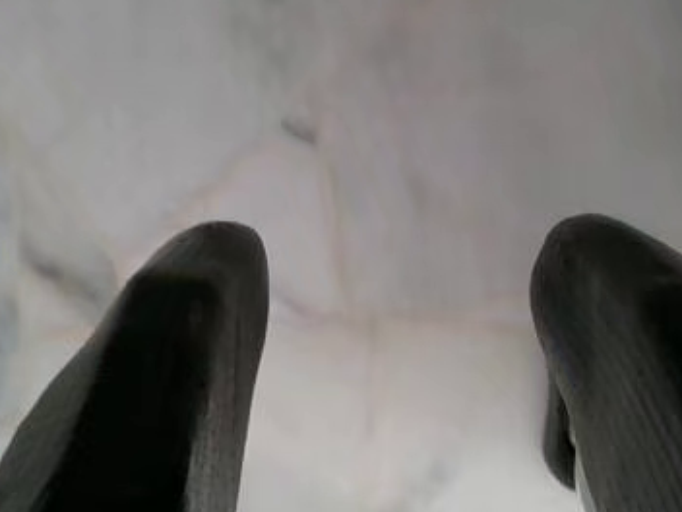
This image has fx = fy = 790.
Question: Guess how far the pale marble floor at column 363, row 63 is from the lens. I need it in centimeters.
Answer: 64.9 cm.

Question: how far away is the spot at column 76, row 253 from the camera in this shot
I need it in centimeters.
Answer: 71.3 cm.

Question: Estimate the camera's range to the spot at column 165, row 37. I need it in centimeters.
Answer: 67.5 cm.

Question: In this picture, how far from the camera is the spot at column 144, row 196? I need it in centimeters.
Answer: 69.5 cm.

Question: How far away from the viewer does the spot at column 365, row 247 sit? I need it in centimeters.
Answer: 66.8 cm.

